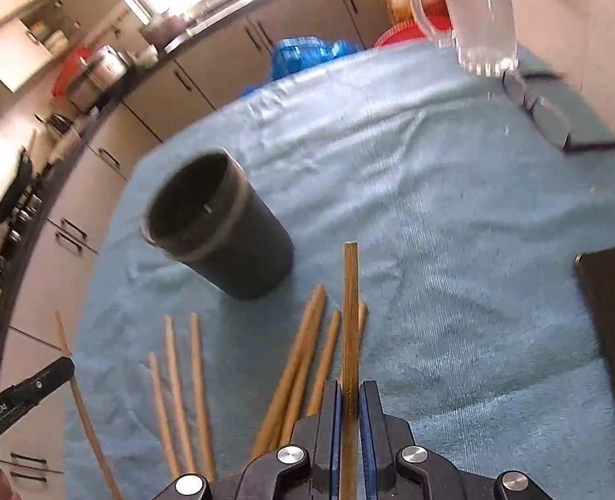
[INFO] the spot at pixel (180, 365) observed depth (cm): 27
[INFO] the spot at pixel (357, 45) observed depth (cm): 118
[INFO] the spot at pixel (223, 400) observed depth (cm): 23
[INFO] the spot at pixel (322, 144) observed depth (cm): 34
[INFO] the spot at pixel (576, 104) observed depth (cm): 24
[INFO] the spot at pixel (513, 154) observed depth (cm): 24
